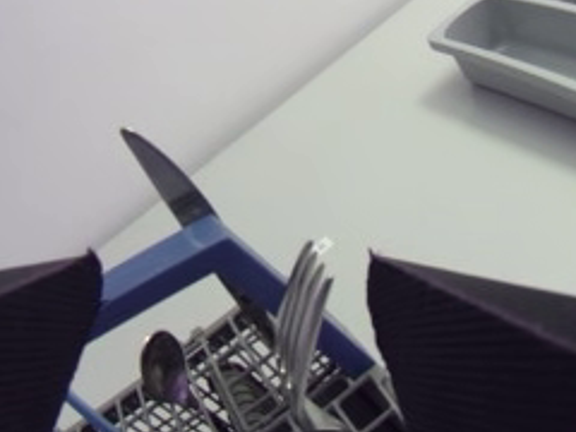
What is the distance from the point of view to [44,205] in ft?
2.047

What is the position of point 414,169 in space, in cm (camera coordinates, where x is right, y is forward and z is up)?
(10.9, 45.9, 3.8)

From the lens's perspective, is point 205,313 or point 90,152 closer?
point 205,313

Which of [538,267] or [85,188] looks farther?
[85,188]

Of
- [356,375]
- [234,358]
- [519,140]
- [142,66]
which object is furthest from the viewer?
[142,66]

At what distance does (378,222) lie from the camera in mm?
439

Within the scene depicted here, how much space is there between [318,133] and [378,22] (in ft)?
0.767

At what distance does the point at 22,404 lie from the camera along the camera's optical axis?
7.5cm

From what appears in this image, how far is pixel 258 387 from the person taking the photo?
0.227m

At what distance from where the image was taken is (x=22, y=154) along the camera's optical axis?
0.587 meters

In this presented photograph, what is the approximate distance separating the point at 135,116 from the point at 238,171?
0.471 feet

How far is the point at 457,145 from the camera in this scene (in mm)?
449

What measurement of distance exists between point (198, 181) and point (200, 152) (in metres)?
0.051

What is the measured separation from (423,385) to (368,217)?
36.6 centimetres

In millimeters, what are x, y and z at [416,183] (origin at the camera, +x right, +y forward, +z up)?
(107, 444, 25)

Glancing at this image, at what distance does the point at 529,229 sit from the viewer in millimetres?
349

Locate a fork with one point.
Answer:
(308, 308)

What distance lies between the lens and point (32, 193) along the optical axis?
2.004 ft

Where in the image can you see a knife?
[162, 178]
